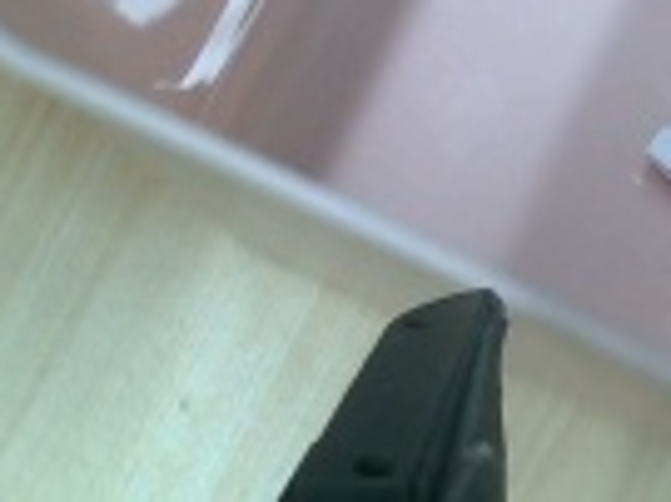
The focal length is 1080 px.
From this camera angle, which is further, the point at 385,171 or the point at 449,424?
the point at 385,171

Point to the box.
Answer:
[176,126]

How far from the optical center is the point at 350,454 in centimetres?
7.9

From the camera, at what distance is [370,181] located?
262 millimetres

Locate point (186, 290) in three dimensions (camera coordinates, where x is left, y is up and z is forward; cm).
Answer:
(3.2, -0.9, 26.3)

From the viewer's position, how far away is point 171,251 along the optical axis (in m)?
0.265

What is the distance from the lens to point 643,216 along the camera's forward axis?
254mm

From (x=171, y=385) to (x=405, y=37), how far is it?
0.098m

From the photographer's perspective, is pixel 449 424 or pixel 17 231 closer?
pixel 449 424

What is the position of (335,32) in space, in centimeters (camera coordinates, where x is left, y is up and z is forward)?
(-0.1, 5.2, 26.8)

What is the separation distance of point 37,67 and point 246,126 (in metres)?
0.130

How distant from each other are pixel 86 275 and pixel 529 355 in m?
0.102

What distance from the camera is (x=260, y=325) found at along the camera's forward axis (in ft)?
0.854

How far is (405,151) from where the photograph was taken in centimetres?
26.2

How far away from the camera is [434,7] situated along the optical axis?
26.8cm

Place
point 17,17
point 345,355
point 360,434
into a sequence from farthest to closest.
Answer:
1. point 345,355
2. point 17,17
3. point 360,434

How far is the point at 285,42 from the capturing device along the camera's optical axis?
269 mm

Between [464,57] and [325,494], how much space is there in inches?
8.00
